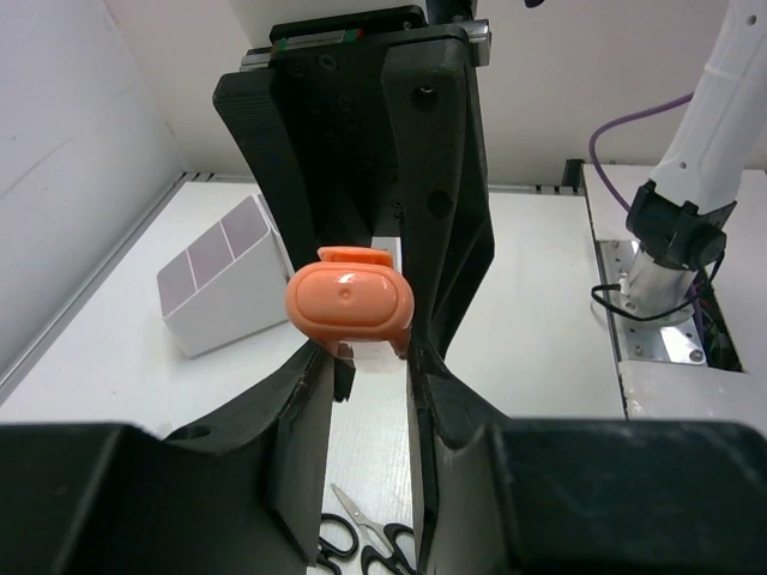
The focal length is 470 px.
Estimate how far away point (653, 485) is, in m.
0.031
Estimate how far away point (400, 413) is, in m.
0.494
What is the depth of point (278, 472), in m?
0.078
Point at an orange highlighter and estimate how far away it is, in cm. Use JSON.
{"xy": [348, 300], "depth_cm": 10.8}
